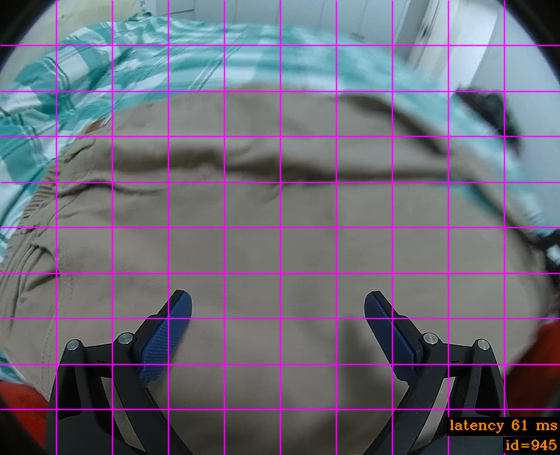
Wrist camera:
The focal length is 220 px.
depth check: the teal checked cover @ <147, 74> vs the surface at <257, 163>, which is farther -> The teal checked cover @ <147, 74>
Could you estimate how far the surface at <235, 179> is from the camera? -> 175mm
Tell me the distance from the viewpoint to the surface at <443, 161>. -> 223mm
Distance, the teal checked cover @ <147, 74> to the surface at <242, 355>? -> 564mm
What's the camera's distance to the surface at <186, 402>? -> 74mm
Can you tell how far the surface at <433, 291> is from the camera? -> 132mm
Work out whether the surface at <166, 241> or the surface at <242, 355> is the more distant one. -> The surface at <166, 241>
